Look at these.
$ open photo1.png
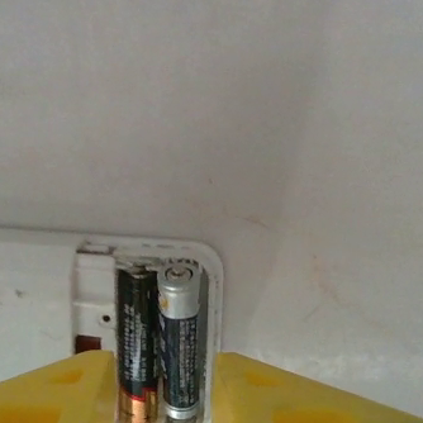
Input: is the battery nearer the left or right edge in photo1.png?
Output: Left.
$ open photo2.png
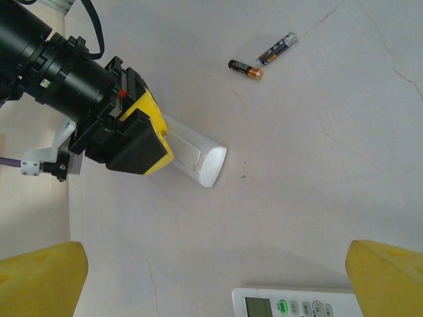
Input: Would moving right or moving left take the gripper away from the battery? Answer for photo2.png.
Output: Left.
